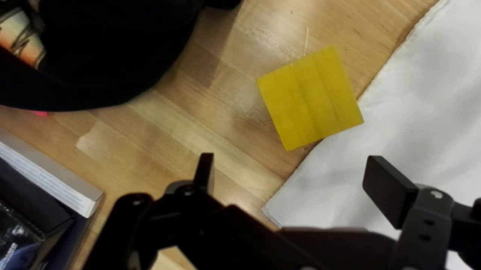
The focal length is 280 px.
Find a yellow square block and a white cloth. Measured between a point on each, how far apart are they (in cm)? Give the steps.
Yellow square block: pixel (310, 98), depth ≈ 16.5 cm
White cloth: pixel (421, 112), depth ≈ 20.1 cm
Difference in the image plane ≈ 9.0 cm
Depth difference = 20.1 - 16.5 = 3.6 cm
Distance = √(difference in the image plane² + depth difference²) = √(9.0² + 3.6²) = 9.7 cm
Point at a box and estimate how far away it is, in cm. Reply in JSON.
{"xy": [49, 176], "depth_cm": 24.8}
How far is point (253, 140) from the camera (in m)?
0.229
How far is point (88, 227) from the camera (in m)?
0.276
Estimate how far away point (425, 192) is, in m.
0.118
